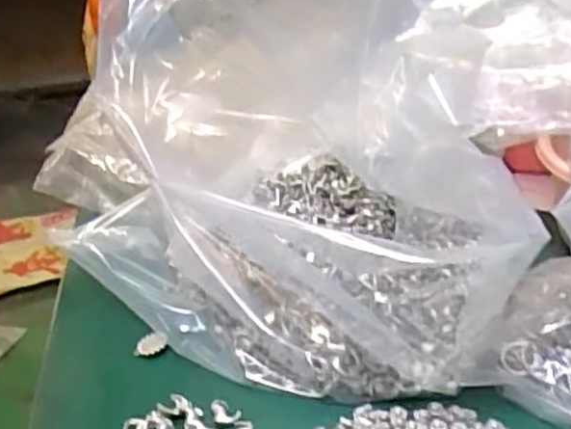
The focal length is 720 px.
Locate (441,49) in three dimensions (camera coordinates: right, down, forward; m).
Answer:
(0.110, -0.116, 0.503)

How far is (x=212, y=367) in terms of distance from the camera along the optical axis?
1.503 ft

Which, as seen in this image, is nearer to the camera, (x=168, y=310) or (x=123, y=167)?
(x=168, y=310)

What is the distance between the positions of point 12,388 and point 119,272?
3.759 ft

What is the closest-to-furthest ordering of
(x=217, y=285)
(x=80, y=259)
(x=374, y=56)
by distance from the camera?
(x=217, y=285)
(x=80, y=259)
(x=374, y=56)

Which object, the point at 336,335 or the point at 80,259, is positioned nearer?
the point at 336,335

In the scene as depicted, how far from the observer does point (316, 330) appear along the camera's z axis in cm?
43.0

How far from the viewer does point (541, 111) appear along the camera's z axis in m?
0.515

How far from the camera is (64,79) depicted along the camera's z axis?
2.455 meters

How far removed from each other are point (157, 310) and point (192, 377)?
2.07 inches

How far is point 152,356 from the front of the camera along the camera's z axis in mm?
471

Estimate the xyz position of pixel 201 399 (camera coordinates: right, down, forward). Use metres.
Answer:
(-0.050, 0.109, 0.430)

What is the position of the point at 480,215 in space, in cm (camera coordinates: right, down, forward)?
(10.3, 0.0, 38.1)

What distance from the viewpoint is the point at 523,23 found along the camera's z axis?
50.0 centimetres

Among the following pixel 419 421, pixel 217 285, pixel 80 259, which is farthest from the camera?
pixel 80 259

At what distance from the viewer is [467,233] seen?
0.387 m

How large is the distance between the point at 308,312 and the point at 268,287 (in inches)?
1.24

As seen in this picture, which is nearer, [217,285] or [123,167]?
[217,285]

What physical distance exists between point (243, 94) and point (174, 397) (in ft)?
1.866

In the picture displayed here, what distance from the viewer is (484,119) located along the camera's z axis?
0.487 meters

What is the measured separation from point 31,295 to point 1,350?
0.143 m

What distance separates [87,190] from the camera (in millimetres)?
631

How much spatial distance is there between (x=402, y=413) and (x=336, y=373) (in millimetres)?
43
